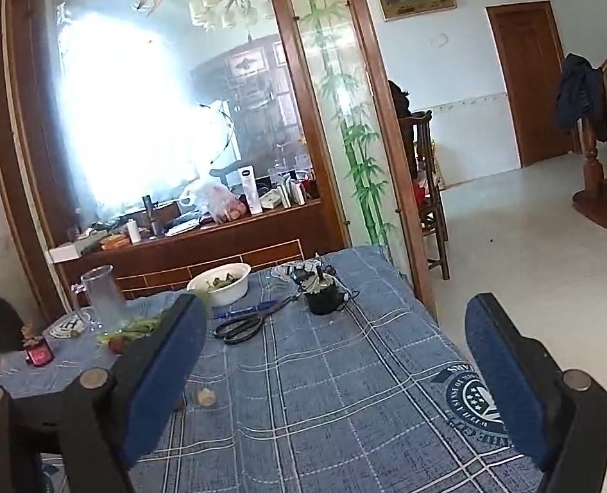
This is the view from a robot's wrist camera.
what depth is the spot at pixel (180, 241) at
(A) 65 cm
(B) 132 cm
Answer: (B)
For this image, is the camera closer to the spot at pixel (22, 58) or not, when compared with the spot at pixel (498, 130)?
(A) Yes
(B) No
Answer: (A)
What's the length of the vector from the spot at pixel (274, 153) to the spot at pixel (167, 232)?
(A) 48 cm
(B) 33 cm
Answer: (A)
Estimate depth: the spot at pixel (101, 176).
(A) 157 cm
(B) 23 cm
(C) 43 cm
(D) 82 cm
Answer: (A)
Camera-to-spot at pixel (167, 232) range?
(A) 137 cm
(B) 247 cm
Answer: (A)
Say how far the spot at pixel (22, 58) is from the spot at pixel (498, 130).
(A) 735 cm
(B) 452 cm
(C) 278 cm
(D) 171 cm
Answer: (B)
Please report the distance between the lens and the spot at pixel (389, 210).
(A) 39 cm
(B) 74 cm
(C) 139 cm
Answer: (C)
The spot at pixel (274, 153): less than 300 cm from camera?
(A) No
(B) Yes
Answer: (B)
